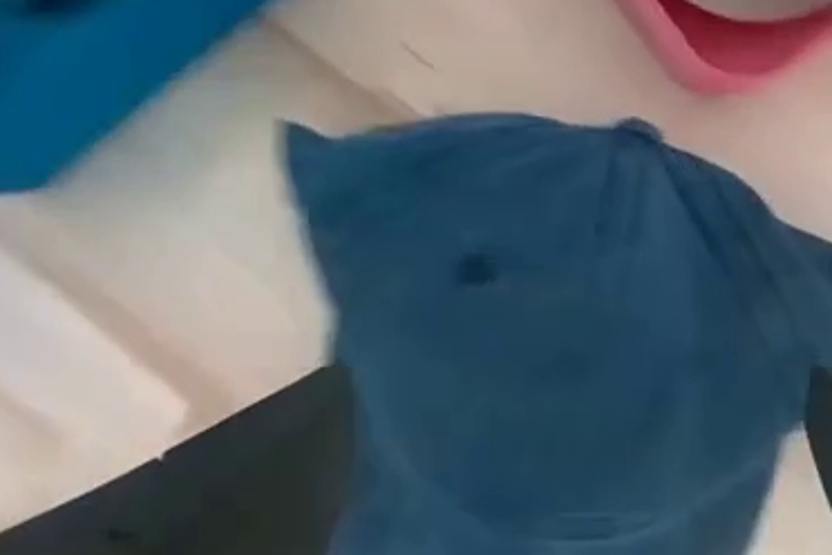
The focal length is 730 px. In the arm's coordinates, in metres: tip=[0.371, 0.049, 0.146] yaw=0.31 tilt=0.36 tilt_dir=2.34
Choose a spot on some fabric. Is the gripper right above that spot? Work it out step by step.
Fabric: at (596, 316)
Where the gripper would land: (610, 333)
Gap right in the image ≈ -0.004 m
Gap up in the image ≈ 0.004 m
Image right, in the arm's axes = (cos(yaw), sin(yaw)) = (cos(0.31), sin(0.31)) = (0.952, 0.305)
Image up, in the arm's axes = (-sin(yaw), cos(yaw)) = (-0.305, 0.952)
Move = gap right · image right + gap up · image up = -0.004 · (0.952, 0.305) + 0.004 · (-0.305, 0.952) = (-0.005, 0.003) m
New position = tip + move = (0.371, 0.049) + (-0.005, 0.003) = (0.366, 0.052) m
Length of the move = √((-0.005)² + 0.003²) = 0.006 m
Lined up (within 0.02 m)? 0.006 < 0.02, so yes
